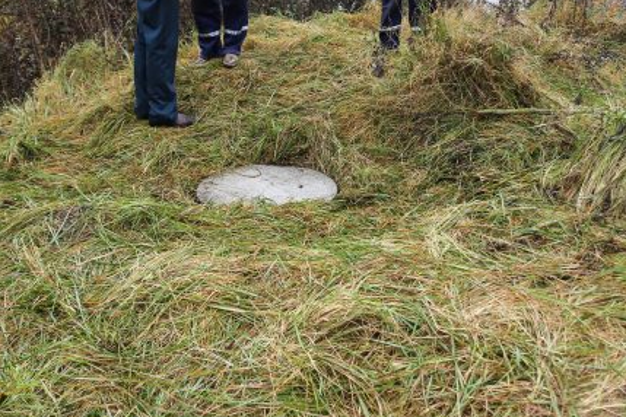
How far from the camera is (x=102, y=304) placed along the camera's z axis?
110 inches

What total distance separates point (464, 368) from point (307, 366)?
520 mm

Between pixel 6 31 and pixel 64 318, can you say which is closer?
pixel 64 318

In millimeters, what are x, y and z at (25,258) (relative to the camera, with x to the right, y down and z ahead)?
(-1227, 205, 3068)

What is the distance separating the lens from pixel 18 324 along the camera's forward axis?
271cm

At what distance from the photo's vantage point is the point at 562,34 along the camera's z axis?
5677mm

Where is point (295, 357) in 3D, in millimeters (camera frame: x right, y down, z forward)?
(-53, 498, 2384)

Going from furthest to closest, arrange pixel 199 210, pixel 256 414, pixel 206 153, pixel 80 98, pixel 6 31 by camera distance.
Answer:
pixel 6 31
pixel 80 98
pixel 206 153
pixel 199 210
pixel 256 414

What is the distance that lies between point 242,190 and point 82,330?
4.46ft

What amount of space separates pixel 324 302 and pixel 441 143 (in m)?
1.63

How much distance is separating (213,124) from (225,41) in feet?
3.92

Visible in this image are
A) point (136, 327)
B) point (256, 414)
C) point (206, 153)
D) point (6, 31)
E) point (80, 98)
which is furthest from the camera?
point (6, 31)

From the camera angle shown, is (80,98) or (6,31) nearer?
(80,98)

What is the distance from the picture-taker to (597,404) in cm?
208

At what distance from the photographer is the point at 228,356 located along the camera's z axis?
8.10ft

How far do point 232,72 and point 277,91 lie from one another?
553 millimetres

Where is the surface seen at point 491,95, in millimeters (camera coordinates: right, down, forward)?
(1068, -681, 4001)

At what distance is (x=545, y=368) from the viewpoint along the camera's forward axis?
7.28ft

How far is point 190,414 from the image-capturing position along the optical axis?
225 centimetres

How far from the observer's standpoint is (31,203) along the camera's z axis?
358 centimetres

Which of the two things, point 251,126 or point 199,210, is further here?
point 251,126

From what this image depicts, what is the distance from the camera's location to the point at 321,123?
4.23 meters

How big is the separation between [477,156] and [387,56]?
1524mm
